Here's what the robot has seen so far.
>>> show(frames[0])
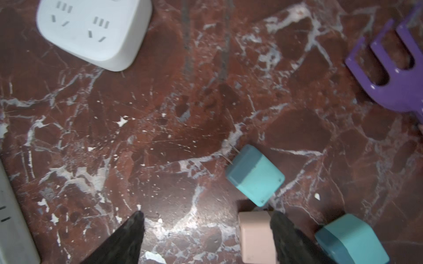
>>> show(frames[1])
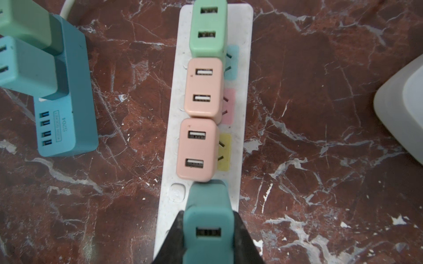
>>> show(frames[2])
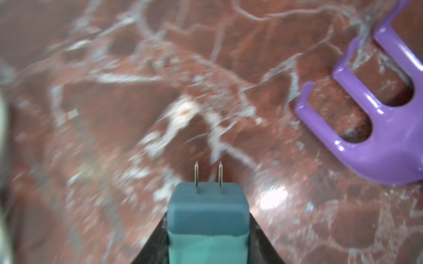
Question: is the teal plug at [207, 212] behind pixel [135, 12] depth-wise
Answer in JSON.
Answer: {"value": false}

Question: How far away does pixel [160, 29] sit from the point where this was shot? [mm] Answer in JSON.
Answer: {"value_mm": 106}

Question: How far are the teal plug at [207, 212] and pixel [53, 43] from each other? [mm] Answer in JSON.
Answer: {"value_mm": 159}

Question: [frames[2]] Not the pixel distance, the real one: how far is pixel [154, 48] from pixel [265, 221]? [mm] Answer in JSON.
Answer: {"value_mm": 146}

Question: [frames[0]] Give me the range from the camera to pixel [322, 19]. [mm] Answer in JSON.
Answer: {"value_mm": 170}

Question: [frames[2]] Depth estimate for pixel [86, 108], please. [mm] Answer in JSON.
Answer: {"value_mm": 116}

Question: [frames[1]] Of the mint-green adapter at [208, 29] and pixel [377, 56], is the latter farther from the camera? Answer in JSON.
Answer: {"value": true}

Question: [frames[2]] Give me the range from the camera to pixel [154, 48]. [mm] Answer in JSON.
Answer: {"value_mm": 108}

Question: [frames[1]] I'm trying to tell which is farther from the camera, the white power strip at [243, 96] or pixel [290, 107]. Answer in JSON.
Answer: {"value": "pixel [290, 107]"}

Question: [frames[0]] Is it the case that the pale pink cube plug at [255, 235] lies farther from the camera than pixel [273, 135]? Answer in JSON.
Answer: {"value": false}

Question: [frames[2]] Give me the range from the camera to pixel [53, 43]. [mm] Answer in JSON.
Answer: {"value_mm": 113}

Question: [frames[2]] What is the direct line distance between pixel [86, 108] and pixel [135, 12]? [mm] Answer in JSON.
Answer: {"value_mm": 77}

